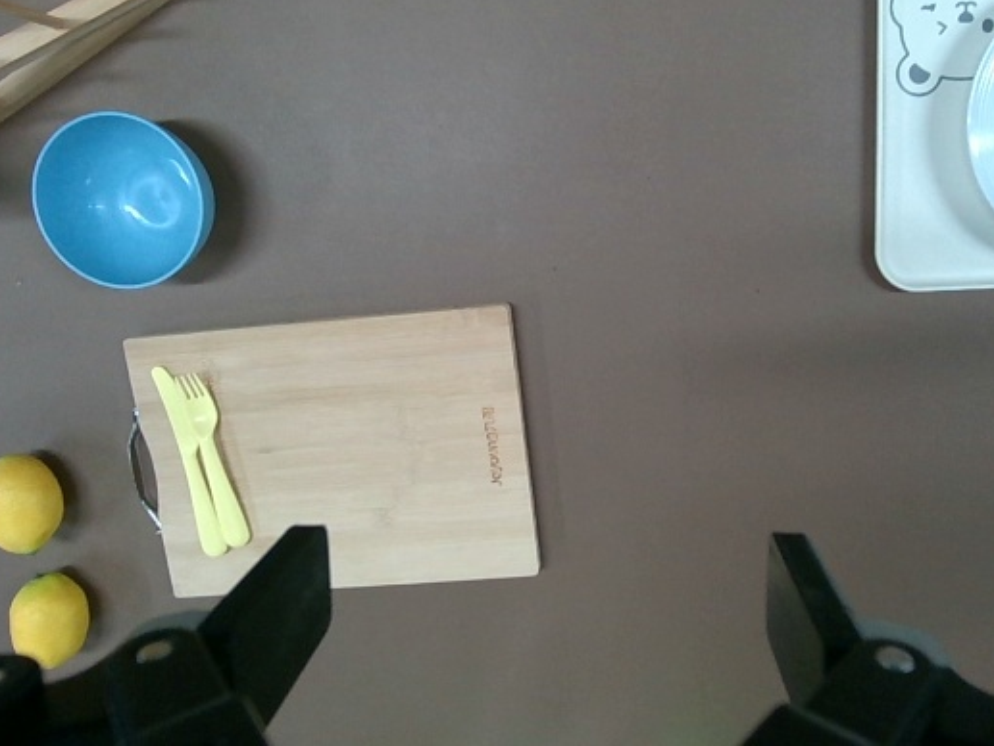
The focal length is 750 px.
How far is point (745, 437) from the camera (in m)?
0.633
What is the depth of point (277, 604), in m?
0.126
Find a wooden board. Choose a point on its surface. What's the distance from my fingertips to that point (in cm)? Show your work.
Where the fingertips would meet: pixel (549, 574), depth ≈ 16.4 cm
Wooden board: pixel (370, 427), depth ≈ 62.9 cm
Ahead = object depth - fingertip depth = 62.9 - 16.4 = 46.5 cm
Right of the fingertips ≈ -18.1 cm
Down from the fingertips ≈ 5.2 cm
Straight-line distance = √(ahead² + right² + down²) = √(46.5² + (-18.1)² + 5.2²) = 50.2 cm
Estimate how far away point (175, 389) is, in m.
0.625
